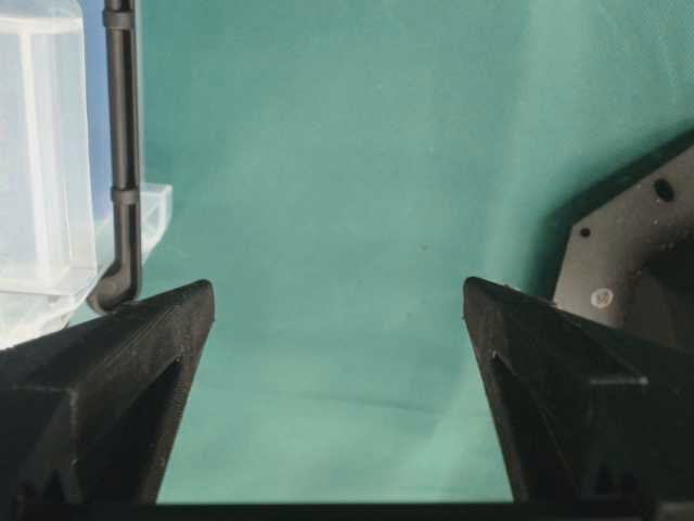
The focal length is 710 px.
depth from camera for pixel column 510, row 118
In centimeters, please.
It's roughly 33.7cm from the lens.
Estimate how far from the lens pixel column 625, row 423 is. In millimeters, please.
The camera is 86mm from pixel column 625, row 423.
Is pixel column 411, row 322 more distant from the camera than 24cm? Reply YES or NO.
YES
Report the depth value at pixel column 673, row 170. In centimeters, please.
Approximately 31.6cm.
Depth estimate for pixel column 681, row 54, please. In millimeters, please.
Estimated at 322mm.
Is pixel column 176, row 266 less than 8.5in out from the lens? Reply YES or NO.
NO
